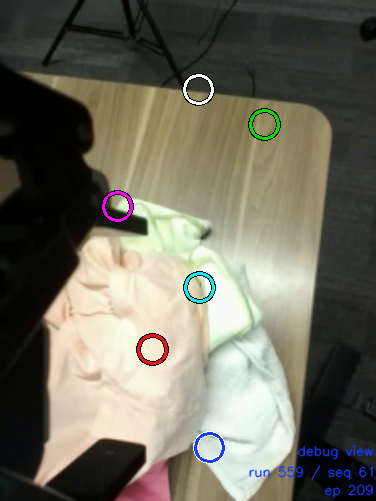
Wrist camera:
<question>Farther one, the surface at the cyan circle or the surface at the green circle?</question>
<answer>surface at the green circle</answer>
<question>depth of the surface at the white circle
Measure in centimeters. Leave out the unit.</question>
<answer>149.4</answer>
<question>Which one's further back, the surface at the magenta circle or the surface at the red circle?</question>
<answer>surface at the magenta circle</answer>
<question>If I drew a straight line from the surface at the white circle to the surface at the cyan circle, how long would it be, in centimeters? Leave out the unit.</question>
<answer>125.3</answer>
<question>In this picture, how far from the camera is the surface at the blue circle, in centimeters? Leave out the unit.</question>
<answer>44.4</answer>
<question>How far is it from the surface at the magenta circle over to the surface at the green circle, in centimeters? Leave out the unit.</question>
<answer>25.1</answer>
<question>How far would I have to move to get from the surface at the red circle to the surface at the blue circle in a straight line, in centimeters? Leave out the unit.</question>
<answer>15.9</answer>
